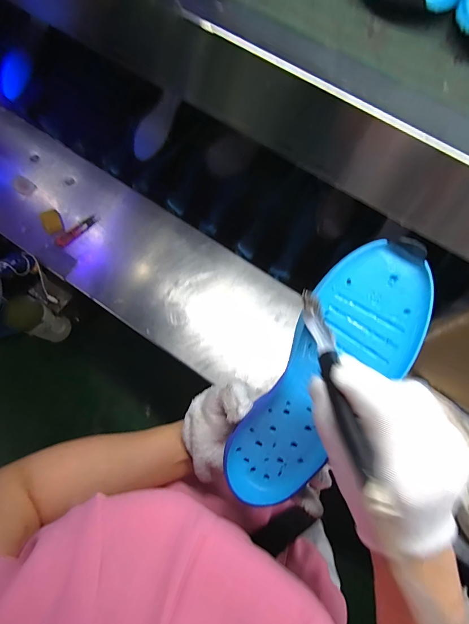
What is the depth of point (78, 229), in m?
0.690
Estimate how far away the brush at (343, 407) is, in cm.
23.6
